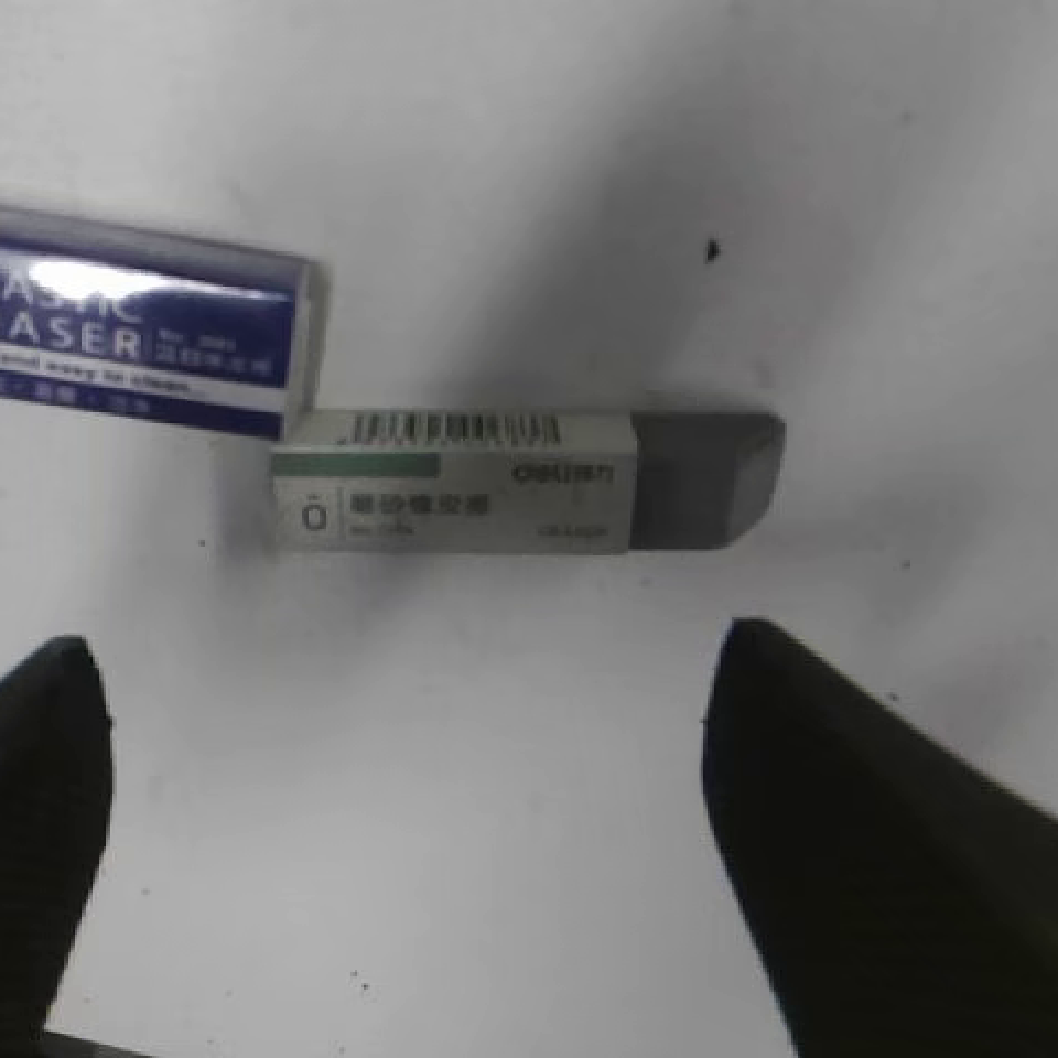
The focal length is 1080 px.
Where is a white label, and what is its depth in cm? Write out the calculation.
Position in the image: (527, 488)
Edges: (274, 482), (635, 482)
Size in pixels = 635 - 274 = 361 px
True size ~ 4.6 cm
Depth = focal length * true size / size in pixels = 1080 * 4.6 / 361 = 13.8 cm
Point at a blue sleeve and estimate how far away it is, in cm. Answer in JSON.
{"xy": [98, 316], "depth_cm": 12.6}
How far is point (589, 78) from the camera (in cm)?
12.0
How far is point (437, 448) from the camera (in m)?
0.137
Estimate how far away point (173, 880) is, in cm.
19.2
